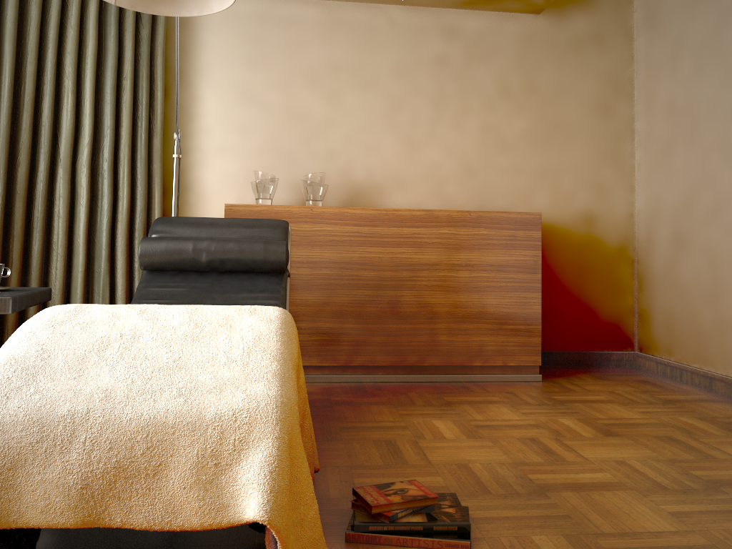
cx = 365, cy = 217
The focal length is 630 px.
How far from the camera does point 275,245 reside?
2.47 metres

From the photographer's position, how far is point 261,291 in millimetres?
2420

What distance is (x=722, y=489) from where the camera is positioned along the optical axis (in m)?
1.80

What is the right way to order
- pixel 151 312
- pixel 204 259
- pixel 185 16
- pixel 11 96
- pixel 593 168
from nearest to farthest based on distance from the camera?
pixel 151 312 → pixel 185 16 → pixel 204 259 → pixel 11 96 → pixel 593 168

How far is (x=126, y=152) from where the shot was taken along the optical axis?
3224mm

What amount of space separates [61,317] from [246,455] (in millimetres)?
604

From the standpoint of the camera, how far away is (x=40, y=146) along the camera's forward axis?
295 centimetres

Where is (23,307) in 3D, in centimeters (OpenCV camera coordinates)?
(-96, 25, 176)

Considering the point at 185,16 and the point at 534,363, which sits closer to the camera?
the point at 185,16

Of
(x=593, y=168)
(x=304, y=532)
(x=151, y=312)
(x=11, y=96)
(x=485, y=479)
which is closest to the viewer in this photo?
(x=304, y=532)

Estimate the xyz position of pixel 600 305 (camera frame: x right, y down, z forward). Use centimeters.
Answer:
(143, 54, 386)

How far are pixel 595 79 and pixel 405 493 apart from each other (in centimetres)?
317

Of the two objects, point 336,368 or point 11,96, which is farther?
point 336,368

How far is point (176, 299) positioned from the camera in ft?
7.65

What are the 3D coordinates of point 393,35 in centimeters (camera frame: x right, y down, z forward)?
(17, -110, 381)

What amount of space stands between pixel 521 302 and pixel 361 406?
1.12m

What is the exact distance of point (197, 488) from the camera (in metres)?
1.07

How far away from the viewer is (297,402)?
4.06 ft

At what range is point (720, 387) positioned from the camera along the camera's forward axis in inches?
122

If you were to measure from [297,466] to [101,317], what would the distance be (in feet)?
1.94

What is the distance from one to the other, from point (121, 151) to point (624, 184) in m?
2.94

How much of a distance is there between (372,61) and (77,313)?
8.86ft

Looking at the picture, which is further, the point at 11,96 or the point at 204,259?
the point at 11,96
